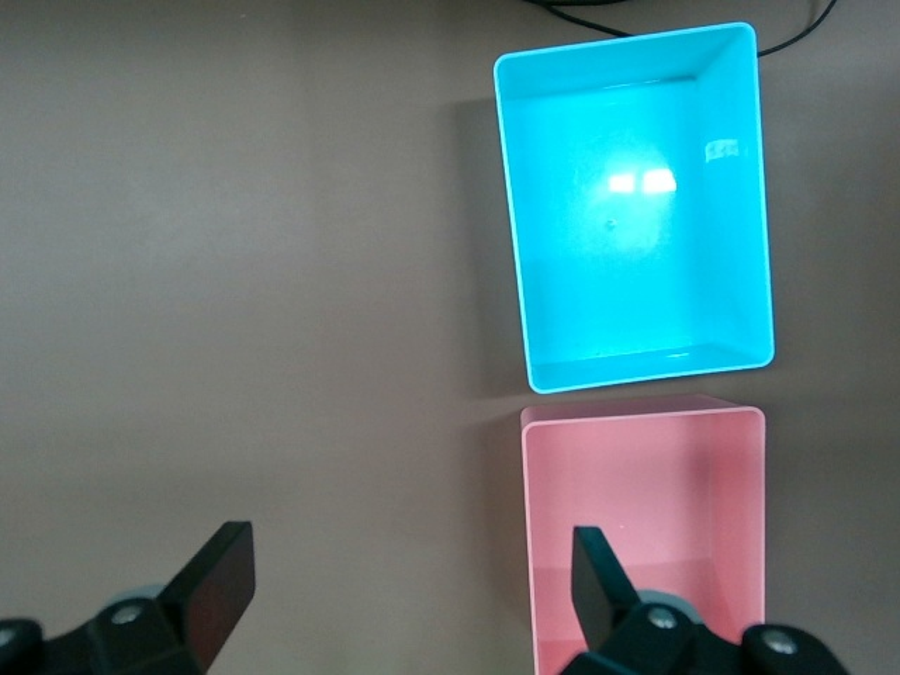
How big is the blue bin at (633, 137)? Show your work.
Physical span: about 32.4 cm
Opposite edges: (622, 40), (660, 376)
Apparent span = sqrt((660 - 622)^2 + (376 - 40)^2) = 338 px
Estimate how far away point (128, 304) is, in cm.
63.0
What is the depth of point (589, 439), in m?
0.639
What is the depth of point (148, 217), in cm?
61.9
